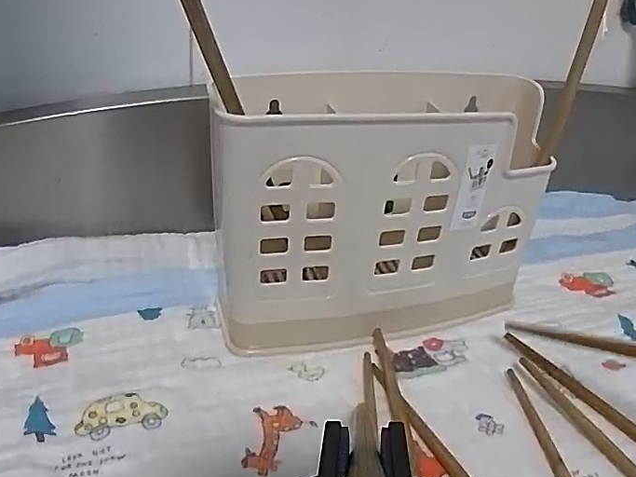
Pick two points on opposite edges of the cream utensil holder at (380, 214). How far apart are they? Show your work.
True size ≈ 15.1 cm
Edges: (378, 73), (392, 332)
Size in pixels = √((392 - 378)² + (332 - 73)²) = 259 px
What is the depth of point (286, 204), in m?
0.269
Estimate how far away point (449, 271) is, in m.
0.333
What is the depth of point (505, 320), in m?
0.369
